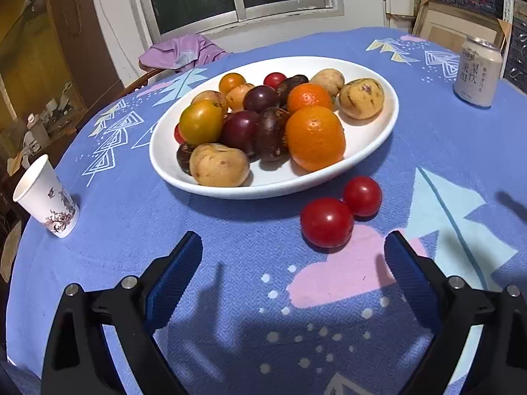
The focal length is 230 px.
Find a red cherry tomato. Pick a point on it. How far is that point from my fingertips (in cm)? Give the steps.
Where the fingertips would meet: at (292, 231), depth ≈ 13.1 cm
Red cherry tomato: at (326, 220), depth ≈ 12.9 cm
Forward = object depth - fingertip depth = 12.9 - 13.1 = -0.2 cm
Right of the fingertips ≈ 1.9 cm
Down from the fingertips ≈ -0.6 cm
Straight-line distance = √(forward² + right² + down²) = √((-0.2)² + 1.9² + (-0.6)²) = 2.0 cm
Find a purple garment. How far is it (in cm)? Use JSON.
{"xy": [179, 53], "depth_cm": 84.8}
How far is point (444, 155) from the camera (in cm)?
18.7
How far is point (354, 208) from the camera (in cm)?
14.6
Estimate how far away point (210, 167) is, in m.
0.150
